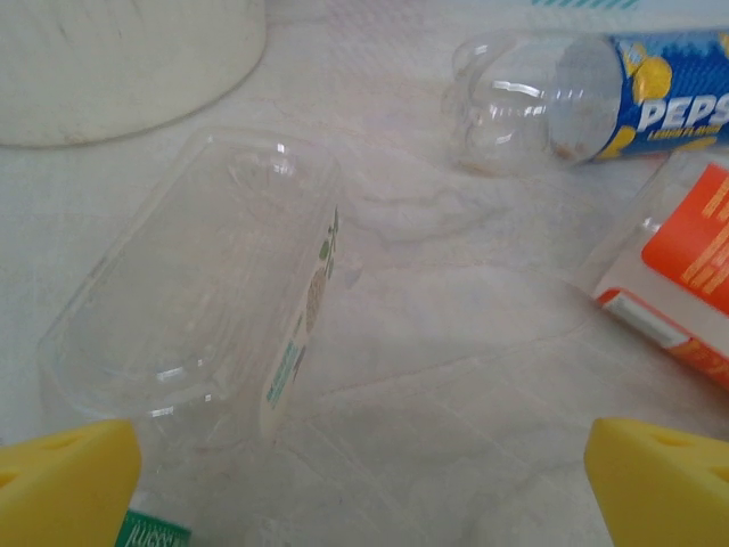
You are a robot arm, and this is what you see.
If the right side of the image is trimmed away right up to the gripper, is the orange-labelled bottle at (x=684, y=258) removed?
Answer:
Yes
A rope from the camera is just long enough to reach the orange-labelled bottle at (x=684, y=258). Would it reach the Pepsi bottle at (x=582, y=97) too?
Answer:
No
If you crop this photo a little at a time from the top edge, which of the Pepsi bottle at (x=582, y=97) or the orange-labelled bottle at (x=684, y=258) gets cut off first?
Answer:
The Pepsi bottle
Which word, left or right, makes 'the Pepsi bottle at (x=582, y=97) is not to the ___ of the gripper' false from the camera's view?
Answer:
Right
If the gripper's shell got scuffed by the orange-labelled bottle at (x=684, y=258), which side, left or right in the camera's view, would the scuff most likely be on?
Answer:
Right
